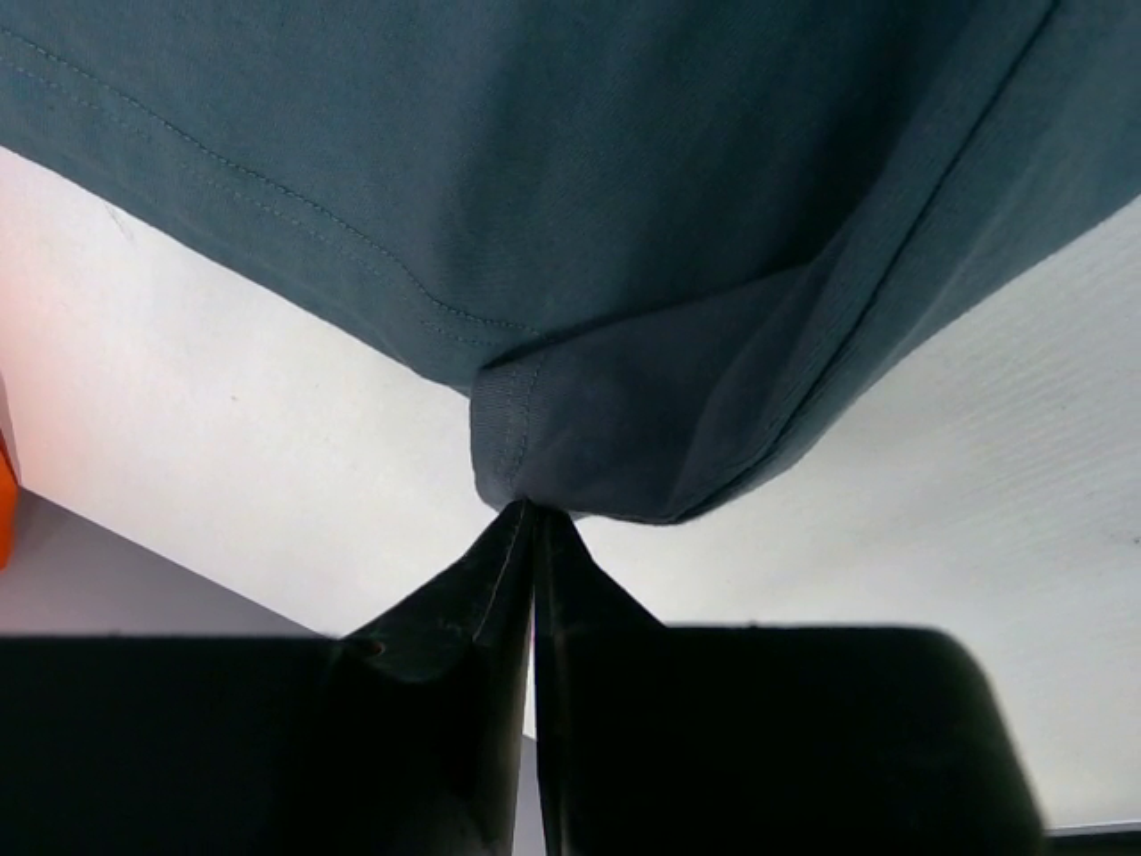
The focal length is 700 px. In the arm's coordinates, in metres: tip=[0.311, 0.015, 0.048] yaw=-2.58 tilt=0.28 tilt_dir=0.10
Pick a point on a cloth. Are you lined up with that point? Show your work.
Cloth: at (660, 227)
Spot straight below the gripper: (548, 490)
Error right in the image: about 0.016 m
Error up in the image: about 0.056 m
Image right, in the arm's axes = (cos(yaw), sin(yaw)) = (cos(-2.58), sin(-2.58)) = (-0.846, -0.533)
Image up, in the arm's axes = (-sin(yaw), cos(yaw)) = (0.533, -0.846)
Move = error right * image right + error up * image up = 0.016 * (-0.846, -0.533) + 0.056 * (0.533, -0.846) = (0.016, -0.056) m
Goal = tip + move = (0.311, 0.015) + (0.016, -0.056) = (0.327, -0.041) m
Length of the move = sqrt(0.016^2 + (-0.056)^2) = 0.058 m
Lined up (within 0.02 m)? 0.058 >= 0.02, so no
